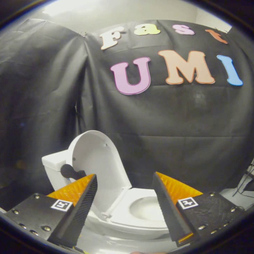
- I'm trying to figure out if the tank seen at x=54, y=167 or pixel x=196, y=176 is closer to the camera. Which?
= tank seen at x=54, y=167
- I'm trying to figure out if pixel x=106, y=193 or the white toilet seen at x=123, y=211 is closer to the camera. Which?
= white toilet seen at x=123, y=211
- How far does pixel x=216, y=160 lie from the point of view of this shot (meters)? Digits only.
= 0.599
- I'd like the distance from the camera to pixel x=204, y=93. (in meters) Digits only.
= 0.618
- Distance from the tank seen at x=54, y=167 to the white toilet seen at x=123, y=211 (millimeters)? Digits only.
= 376
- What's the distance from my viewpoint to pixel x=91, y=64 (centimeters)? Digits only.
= 90.2
